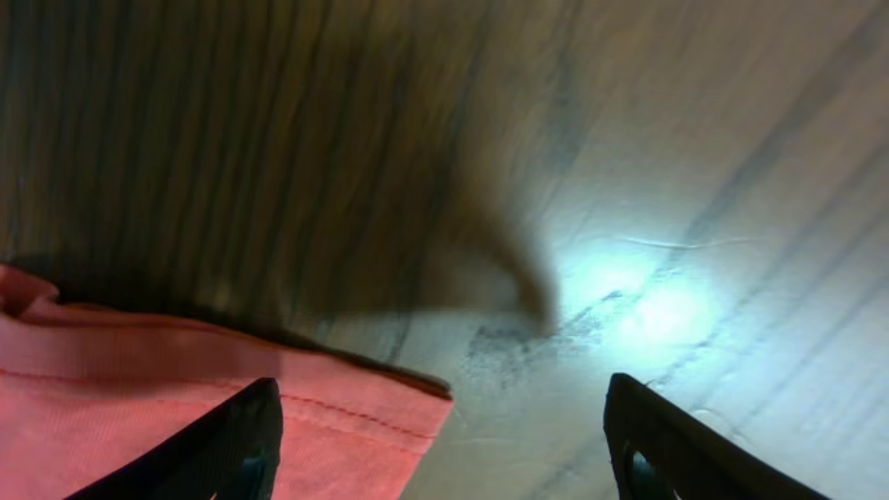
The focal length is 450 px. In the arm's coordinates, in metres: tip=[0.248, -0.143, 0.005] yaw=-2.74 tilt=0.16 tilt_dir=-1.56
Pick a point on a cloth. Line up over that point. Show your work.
Cloth: pixel (115, 375)
Spot straight below the gripper: (435, 365)
Error right in the picture: about -0.075 m
Error up in the picture: about 0.002 m
Picture right, in the arm's axes = (cos(yaw), sin(yaw)) = (cos(-2.74), sin(-2.74)) = (-0.920, -0.391)
Picture up, in the arm's axes = (-sin(yaw), cos(yaw)) = (0.391, -0.920)
Move = error right * picture right + error up * picture up = -0.075 * (-0.920, -0.391) + 0.002 * (0.391, -0.920) = (0.070, 0.027) m
Goal = tip + move = (0.248, -0.143) + (0.070, 0.027) = (0.318, -0.116) m
Length of the move = sqrt(0.070^2 + 0.027^2) = 0.075 m
Lined up before the move (within 0.02 m)? 0.075 >= 0.02, so no
